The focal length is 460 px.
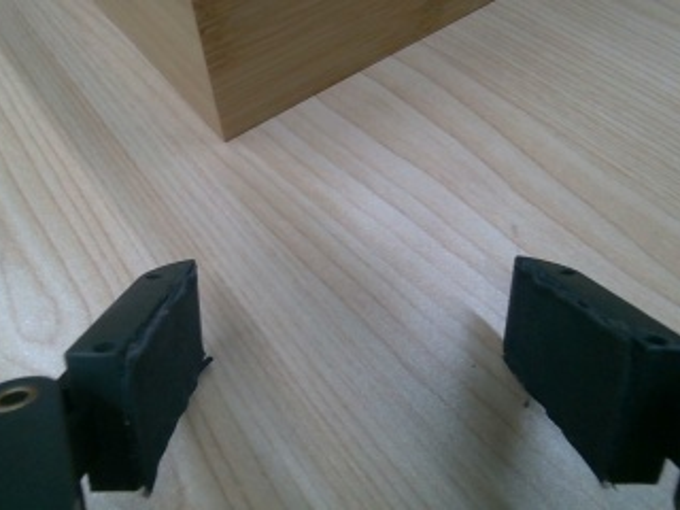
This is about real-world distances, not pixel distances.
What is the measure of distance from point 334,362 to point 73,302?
64 mm

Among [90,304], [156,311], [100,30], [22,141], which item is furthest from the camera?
[100,30]

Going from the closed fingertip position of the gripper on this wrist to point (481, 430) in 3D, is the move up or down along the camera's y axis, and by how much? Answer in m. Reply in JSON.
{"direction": "down", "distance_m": 0.028}

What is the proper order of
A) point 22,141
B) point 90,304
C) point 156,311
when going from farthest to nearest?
point 22,141
point 90,304
point 156,311

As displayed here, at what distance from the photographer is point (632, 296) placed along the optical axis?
0.375 feet

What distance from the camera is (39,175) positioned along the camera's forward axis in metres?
0.12

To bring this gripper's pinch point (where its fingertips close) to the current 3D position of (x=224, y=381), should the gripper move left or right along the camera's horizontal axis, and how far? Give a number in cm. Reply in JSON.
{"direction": "left", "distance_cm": 2.8}

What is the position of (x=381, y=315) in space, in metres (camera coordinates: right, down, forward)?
(0.010, 0.014, 0.109)

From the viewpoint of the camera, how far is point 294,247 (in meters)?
0.12

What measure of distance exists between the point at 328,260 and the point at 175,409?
0.177 feet

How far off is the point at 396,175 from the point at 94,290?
8.4cm

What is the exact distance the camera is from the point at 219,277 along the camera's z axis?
0.11 metres

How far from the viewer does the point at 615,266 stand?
0.12 metres

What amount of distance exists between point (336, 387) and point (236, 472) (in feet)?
0.09

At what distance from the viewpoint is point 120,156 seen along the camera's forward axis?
129 mm

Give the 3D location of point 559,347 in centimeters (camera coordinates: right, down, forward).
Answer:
(3.6, 1.5, 7.7)

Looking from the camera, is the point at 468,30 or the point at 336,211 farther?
the point at 468,30

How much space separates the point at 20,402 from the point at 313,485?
5.6 centimetres

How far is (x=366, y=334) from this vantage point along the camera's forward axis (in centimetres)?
10.6

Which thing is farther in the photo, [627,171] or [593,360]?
[627,171]

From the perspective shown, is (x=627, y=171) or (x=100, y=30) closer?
(x=627, y=171)

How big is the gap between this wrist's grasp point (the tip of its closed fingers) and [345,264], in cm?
0.7

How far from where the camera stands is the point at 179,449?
3.62 inches

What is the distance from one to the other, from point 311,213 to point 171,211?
3.7 centimetres

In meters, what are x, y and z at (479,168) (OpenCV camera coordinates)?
(0.039, -0.024, 0.133)

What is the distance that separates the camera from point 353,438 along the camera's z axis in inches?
3.74

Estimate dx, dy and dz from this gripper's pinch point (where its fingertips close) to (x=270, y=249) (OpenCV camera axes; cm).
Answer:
(-2.0, -1.0, 0.4)
